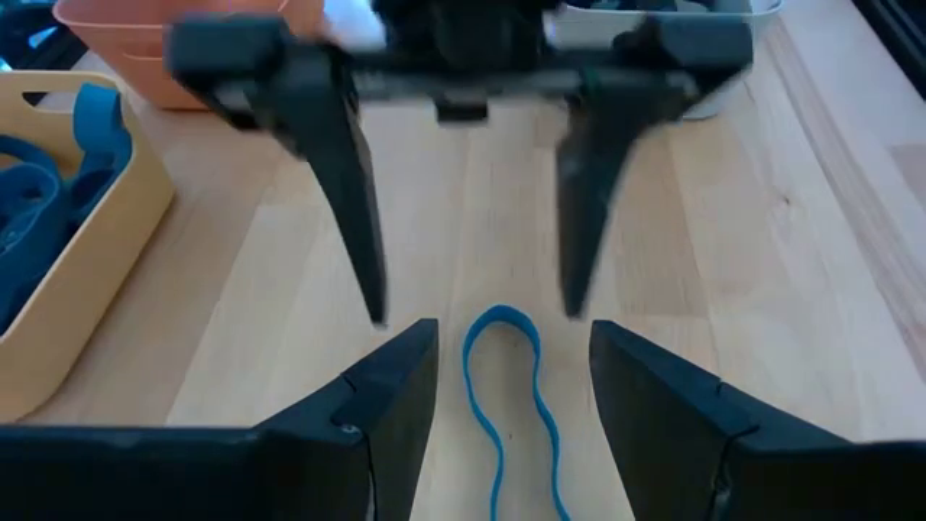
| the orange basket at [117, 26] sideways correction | 9.7 inches left |
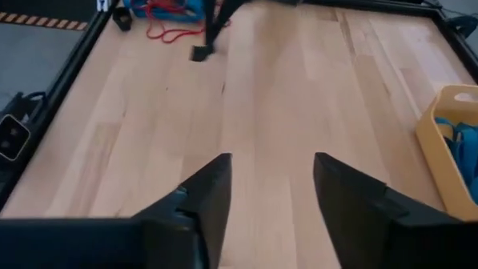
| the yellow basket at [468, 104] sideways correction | 12.7 inches right |
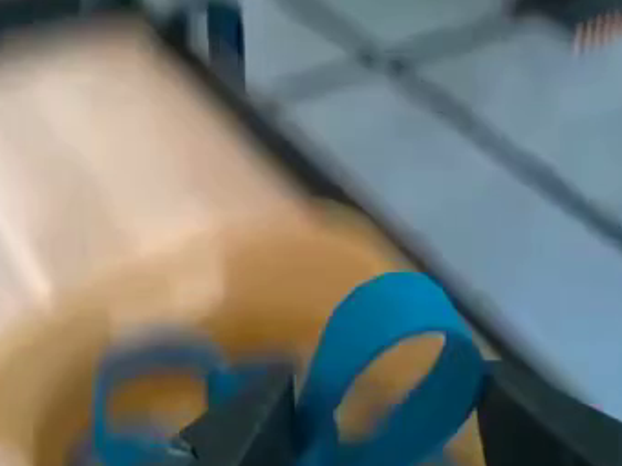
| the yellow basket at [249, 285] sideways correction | 1.6 inches left |
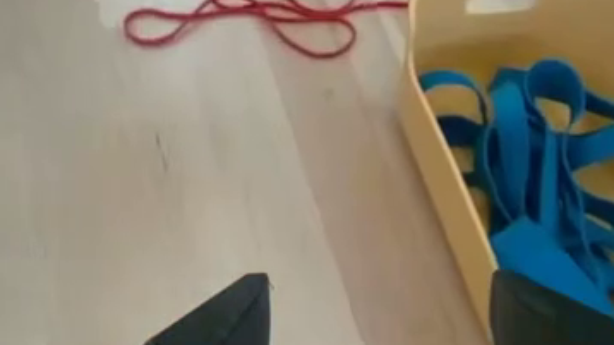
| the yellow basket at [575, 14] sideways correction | 5.4 inches right |
